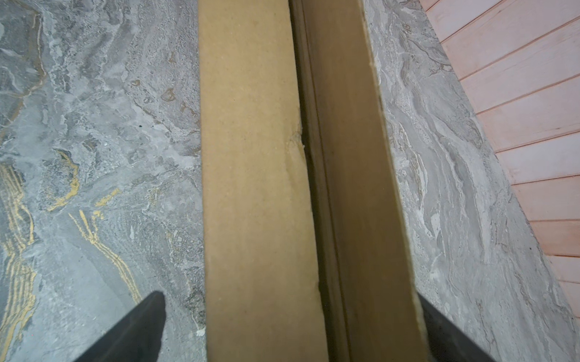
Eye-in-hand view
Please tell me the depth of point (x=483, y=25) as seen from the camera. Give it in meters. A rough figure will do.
approximately 0.41 m
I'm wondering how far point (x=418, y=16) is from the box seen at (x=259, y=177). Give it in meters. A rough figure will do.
approximately 0.52 m
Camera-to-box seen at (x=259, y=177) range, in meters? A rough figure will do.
approximately 0.11 m
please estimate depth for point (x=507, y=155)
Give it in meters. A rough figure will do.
approximately 0.47 m
